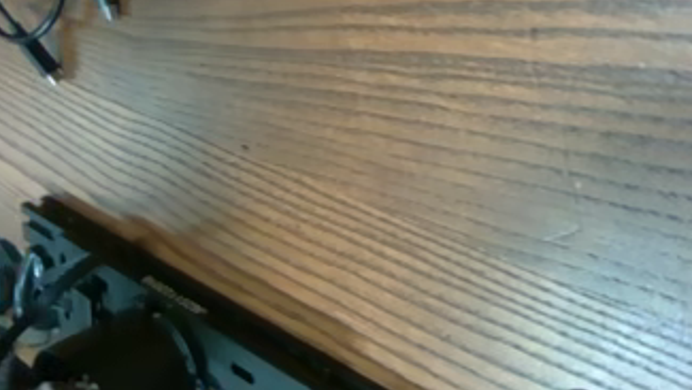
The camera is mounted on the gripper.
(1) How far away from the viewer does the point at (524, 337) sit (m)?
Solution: It's about 0.267 meters away.
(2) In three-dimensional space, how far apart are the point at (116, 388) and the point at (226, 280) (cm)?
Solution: About 7.6 centimeters.
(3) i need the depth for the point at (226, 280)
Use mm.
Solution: Looks like 363 millimeters.
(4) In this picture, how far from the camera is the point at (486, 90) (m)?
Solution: The camera is 0.246 meters from the point at (486, 90).
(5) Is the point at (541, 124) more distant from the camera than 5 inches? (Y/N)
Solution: Y
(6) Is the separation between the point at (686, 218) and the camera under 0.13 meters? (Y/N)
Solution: N
